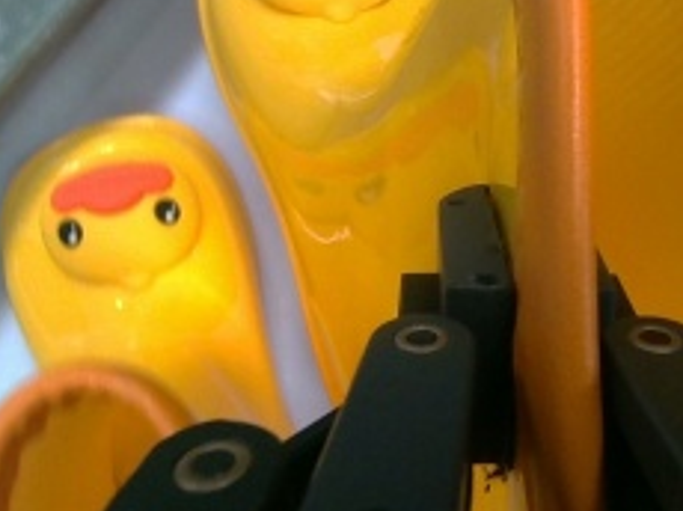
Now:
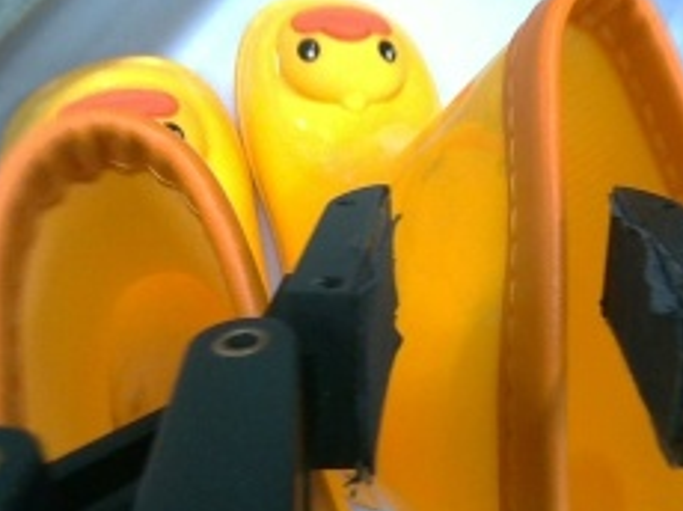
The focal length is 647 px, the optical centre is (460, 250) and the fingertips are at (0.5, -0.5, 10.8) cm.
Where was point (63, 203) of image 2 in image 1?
[43, 434]
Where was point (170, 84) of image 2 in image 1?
[165, 152]
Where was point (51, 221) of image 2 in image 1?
[31, 458]
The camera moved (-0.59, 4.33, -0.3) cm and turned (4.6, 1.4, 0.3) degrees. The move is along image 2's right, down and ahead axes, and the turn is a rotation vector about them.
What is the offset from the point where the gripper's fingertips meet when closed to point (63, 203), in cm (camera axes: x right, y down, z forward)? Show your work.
In image 1: (43, 434)
Lens distortion: small
Corrected for the turn = (43, 434) rotated by (-4.6, -1.4, -0.3) degrees = (10, 498)
Shift in y = 498 - 203 = 295 px
Pixels from centre = 498 - 250 = 248 px
Depth = (focal length * move down - pixels from centre * move ahead) / shift = (647 * 4.33 - 248 * (-0.3)) / 295 = (2801.51 - (-74.4)) / 295 = 2875.91 / 295 = 9.7 cm
Right of the camera = (x - centre x) * depth / focal length = (63 - 460) * 9.7 / 647 = -6.0 cm
Down from the camera = (y - centre y) * depth / focal length = (203 - 250) * 9.7 / 647 = -0.7 cm
From the fingertips = (right, down, depth) - fingertips = (-6.0, -0.7, 9.7) - (0.5, -0.5, 10.8) = (-6.5, -0.2, -1.1) cm
Would the fingertips close on that exact spot? no
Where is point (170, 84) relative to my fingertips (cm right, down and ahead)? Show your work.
In image 1: (165, 152)
Lens distortion: small
Corrected for the turn = (165, 152) rotated by (-4.6, -1.4, -0.3) degrees = (148, 205)
Shift in y = 205 - 84 = 121 px
Pixels from centre = 205 - 250 = -45 px
Depth = (focal length * move down - pixels from centre * move ahead) / shift = (647 * 4.33 - (-45) * (-0.3)) / 121 = (2801.51 - 13.5) / 121 = 2788.01 / 121 = 23.0 cm
Right of the camera = (x - centre x) * depth / focal length = (170 - 460) * 23.0 / 647 = -10.3 cm
Down from the camera = (y - centre y) * depth / focal length = (84 - 250) * 23.0 / 647 = -5.9 cm
From the fingertips = (right, down, depth) - fingertips = (-10.3, -5.9, 23.0) - (0.5, -0.5, 10.8) = (-10.8, -5.4, 12.2) cm
Would the fingertips close on that exact spot? no
